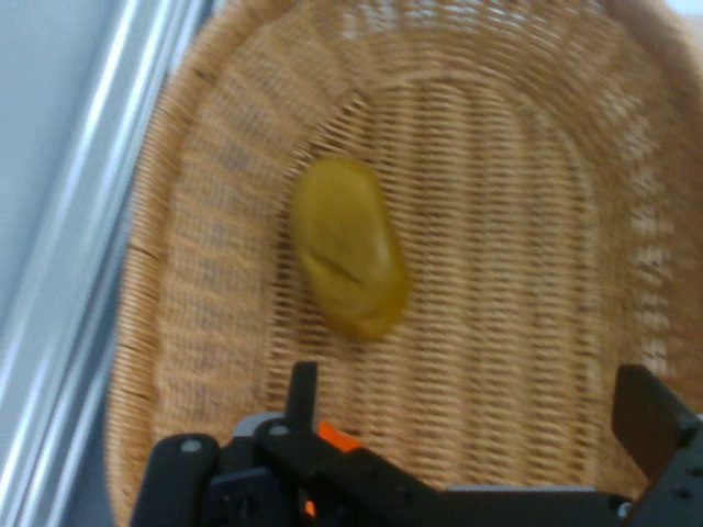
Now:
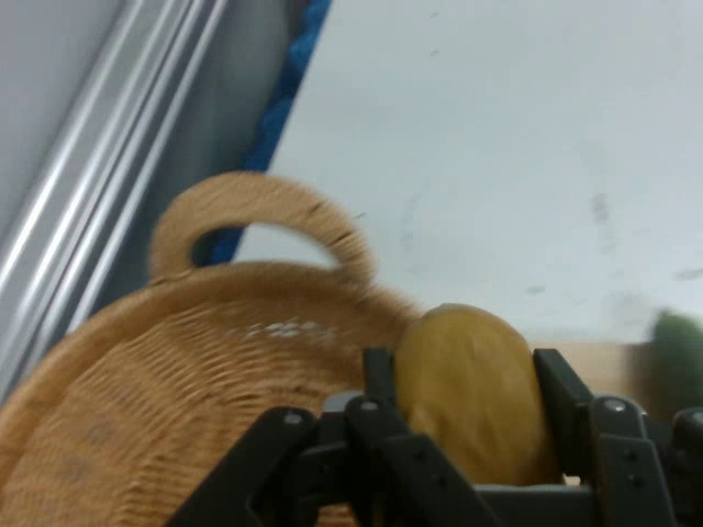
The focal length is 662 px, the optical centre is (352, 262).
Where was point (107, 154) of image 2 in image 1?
out of view
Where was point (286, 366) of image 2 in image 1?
[429, 58]
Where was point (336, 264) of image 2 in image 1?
out of view
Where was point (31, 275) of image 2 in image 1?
[154, 22]
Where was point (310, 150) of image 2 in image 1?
out of view
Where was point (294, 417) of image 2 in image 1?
on the gripper
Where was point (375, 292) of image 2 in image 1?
out of view
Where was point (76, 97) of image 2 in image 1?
out of view
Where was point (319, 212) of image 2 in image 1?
out of view
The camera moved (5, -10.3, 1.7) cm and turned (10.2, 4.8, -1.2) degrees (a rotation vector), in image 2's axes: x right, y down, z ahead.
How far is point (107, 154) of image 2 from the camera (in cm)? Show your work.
Same point in image 1: out of view, so can't triangulate
Estimated depth ≈ 53.8 cm
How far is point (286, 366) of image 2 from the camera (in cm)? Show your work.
Same point in image 1: (429, 58)
Lens distortion: small
Corrected for the turn = (429, 58) rotated by (-10.2, -4.8, 1.2) degrees = (374, 183)
Shift in y = 183 − 366 = -183 px
Pixels from centre = 183 − 262 = -79 px
Depth = (focal length × move down − pixels from centre × move ahead) ÷ shift = (662 × (-10.3) − (-79) × 1.7) ÷ (-183) = (-6818.6 − (-134.3)) ÷ (-183) = -6684.3 ÷ (-183) = 36.5 cm
